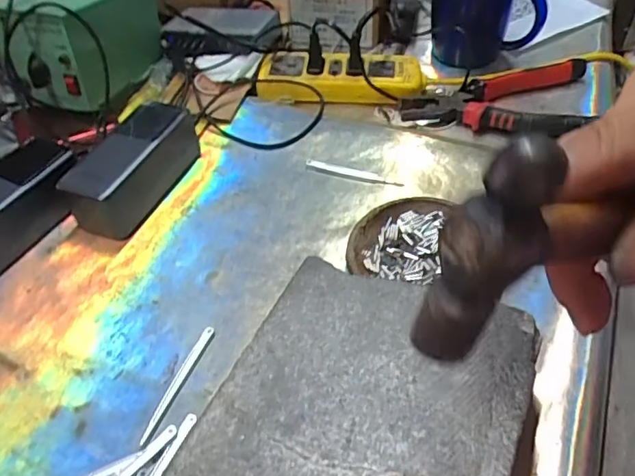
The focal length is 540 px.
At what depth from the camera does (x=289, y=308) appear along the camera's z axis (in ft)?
1.079

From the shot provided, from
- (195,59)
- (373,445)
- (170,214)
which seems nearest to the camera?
(373,445)

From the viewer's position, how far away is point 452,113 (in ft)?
1.780

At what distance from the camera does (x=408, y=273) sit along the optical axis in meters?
0.402

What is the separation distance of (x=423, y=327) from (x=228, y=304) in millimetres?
272

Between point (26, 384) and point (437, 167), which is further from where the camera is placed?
point (437, 167)

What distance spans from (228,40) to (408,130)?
0.224 meters

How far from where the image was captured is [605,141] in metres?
0.154

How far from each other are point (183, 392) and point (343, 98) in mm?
354

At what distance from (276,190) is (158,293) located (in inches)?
5.45

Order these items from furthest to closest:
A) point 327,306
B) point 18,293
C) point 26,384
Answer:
point 18,293, point 26,384, point 327,306

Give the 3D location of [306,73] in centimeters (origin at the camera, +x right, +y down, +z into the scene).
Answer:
(-1.2, -17.5, 57.2)

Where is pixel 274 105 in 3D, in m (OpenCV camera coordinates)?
(-0.045, -0.139, 0.564)

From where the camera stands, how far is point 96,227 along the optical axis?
45.3cm

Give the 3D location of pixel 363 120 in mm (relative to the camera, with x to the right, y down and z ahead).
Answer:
(48, -122, 556)

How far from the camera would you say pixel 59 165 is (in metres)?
0.452

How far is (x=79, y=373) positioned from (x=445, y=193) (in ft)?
1.052

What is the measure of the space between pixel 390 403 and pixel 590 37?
590 mm

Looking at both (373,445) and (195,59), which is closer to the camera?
(373,445)

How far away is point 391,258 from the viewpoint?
0.413 meters

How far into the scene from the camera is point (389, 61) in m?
0.574

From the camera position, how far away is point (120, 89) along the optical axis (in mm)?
595
